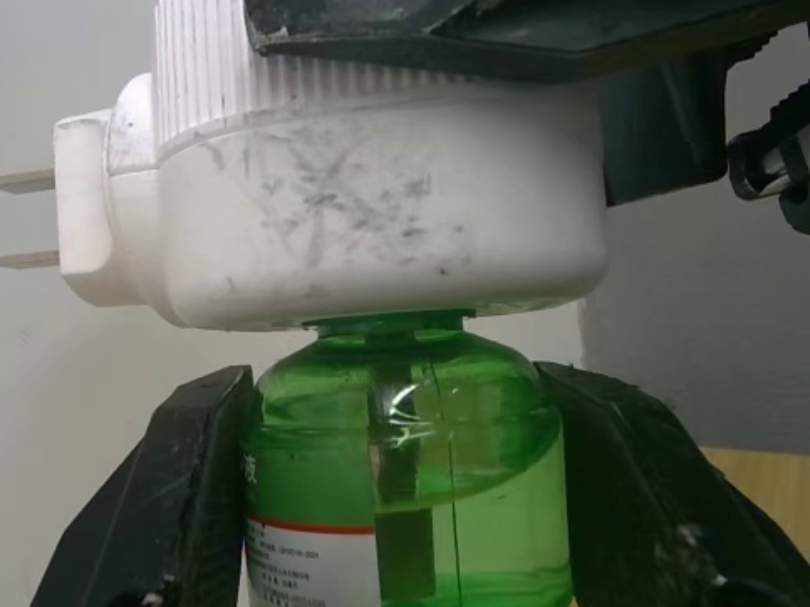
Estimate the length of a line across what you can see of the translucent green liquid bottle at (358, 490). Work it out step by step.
Real span ≈ 3.7 cm
Edges: (248, 498), (563, 478)
Apparent span = √((563 - 248)² + (498 - 478)²) = 316 px
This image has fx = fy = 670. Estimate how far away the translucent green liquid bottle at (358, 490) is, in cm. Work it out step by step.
Distance from the camera = focal length × real span / apparent span = 670 × 3.7 / 316 = 7.8 cm
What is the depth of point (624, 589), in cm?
6.9
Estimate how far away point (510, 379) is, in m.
0.076
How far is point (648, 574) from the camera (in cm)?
6.4
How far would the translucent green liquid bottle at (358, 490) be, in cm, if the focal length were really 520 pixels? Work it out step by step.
Distance from the camera = focal length × real span / apparent span = 520 × 3.7 / 316 = 6.1 cm
